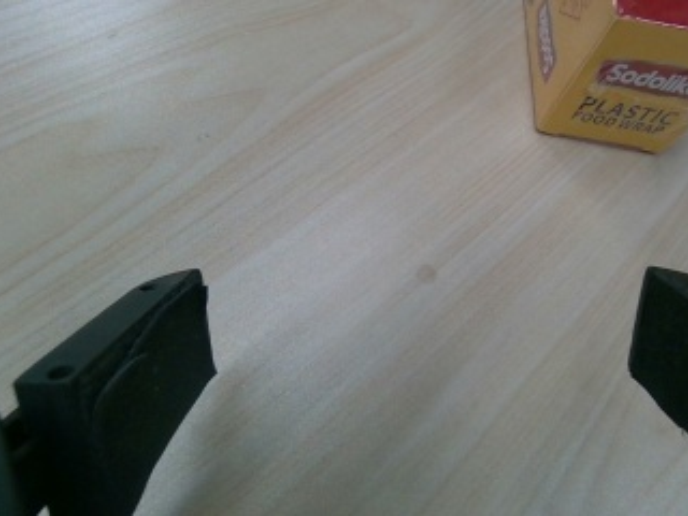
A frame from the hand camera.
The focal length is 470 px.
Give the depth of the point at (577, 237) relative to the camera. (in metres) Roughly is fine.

0.16 m

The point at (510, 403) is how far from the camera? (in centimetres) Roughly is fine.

13 cm

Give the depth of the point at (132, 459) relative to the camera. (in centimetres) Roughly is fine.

7 cm

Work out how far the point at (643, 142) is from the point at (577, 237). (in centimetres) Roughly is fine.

5 cm

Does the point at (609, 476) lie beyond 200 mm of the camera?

no

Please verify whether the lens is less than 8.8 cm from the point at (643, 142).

no

